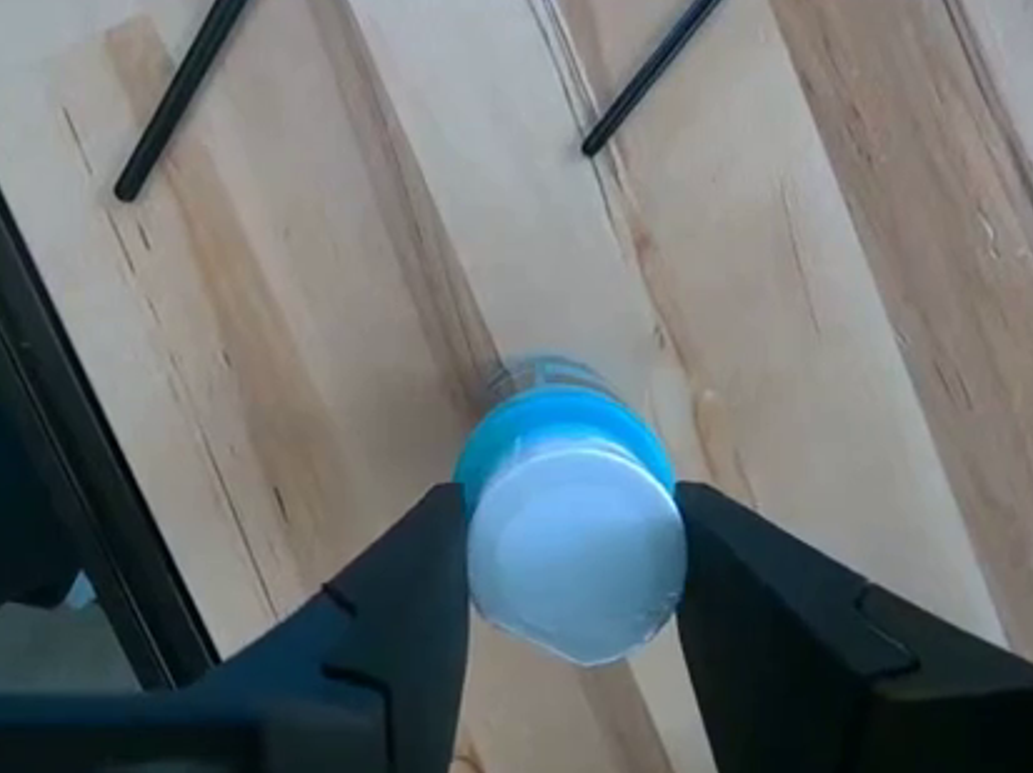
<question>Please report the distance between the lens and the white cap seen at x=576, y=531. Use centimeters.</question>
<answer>9.5 cm.</answer>
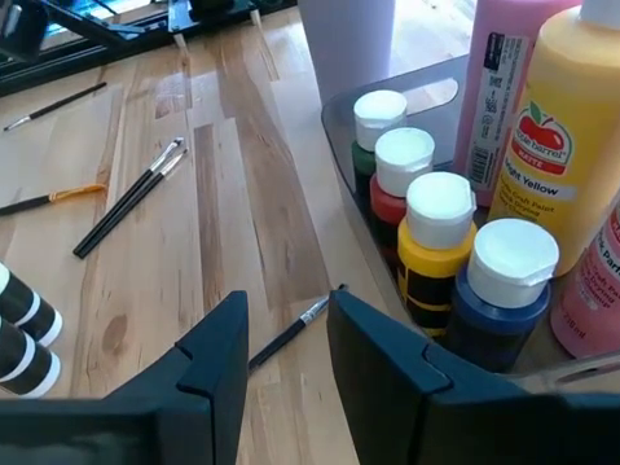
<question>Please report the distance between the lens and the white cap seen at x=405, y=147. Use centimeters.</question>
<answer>19.5 cm.</answer>
